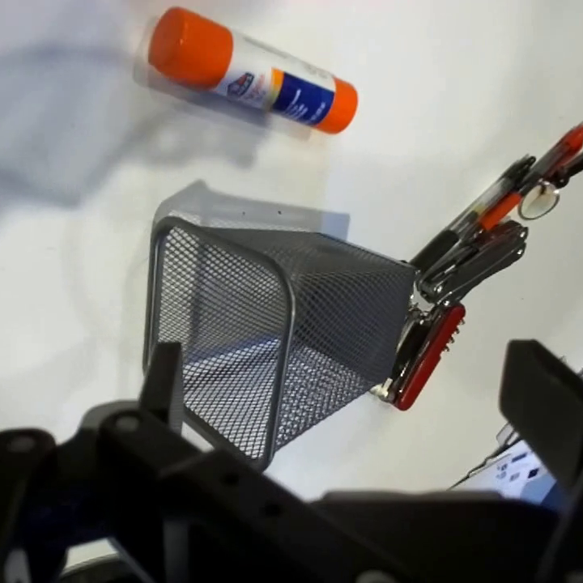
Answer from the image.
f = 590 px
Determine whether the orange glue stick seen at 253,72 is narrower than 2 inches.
Yes.
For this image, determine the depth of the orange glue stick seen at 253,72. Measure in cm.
About 26.2 centimetres.
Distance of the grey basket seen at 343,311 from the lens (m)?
About 0.267 metres.
